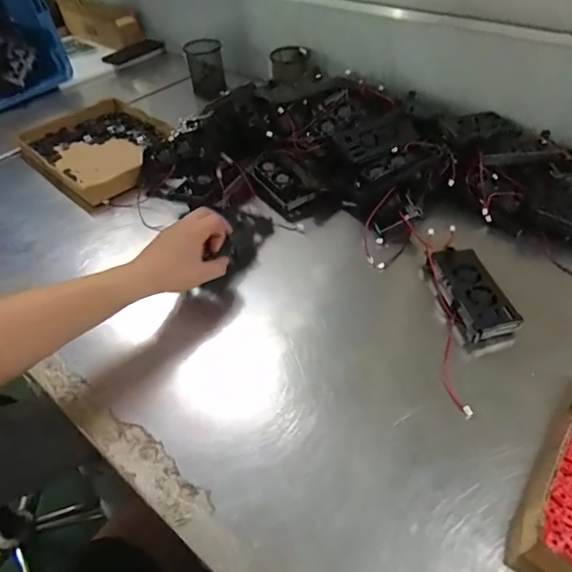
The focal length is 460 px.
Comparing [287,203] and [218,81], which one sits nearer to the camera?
[287,203]

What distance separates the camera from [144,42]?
50.12 inches

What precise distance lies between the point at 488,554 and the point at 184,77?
1.136m

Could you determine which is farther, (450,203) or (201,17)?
(201,17)

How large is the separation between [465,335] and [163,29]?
118.1 centimetres

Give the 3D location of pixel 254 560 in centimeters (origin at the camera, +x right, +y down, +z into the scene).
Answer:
(-2.8, 23.8, 39.9)

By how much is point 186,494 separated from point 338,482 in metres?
0.146

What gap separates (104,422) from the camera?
0.500 meters

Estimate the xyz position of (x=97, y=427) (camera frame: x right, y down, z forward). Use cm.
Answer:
(-20.3, 15.3, 49.7)

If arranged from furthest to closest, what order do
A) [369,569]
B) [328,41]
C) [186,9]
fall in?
1. [186,9]
2. [328,41]
3. [369,569]

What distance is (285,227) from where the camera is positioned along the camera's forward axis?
2.377 feet

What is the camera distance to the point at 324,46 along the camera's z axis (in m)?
1.091

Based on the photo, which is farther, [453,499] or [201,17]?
[201,17]

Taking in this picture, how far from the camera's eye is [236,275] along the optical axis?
68.3 cm

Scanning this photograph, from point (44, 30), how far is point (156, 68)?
10.50 inches

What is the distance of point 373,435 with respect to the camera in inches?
18.89

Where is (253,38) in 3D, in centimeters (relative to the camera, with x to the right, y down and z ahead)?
(-8.1, -61.5, 114.4)

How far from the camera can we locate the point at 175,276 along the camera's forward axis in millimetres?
565

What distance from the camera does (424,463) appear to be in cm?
45.2

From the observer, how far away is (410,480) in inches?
17.44

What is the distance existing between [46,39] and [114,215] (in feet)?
2.165

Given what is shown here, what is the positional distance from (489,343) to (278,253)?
12.46 inches

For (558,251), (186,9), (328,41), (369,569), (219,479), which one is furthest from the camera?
(186,9)
